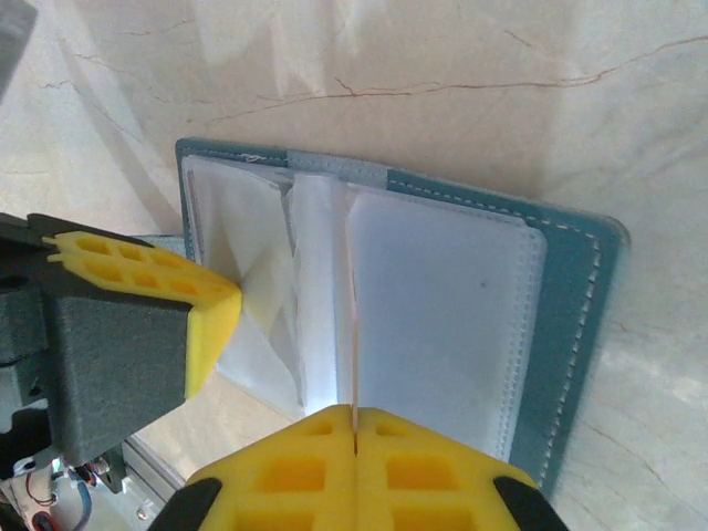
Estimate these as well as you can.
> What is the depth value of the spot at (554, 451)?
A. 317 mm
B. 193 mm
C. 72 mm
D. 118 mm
D. 118 mm
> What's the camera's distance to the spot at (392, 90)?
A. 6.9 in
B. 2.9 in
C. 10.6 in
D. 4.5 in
D. 4.5 in
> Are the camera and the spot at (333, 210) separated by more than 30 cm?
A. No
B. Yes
A. No
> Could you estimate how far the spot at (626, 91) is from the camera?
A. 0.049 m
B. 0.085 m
B. 0.085 m
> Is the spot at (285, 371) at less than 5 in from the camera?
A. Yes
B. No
B. No
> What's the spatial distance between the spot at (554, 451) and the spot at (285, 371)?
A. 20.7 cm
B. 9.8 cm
B. 9.8 cm
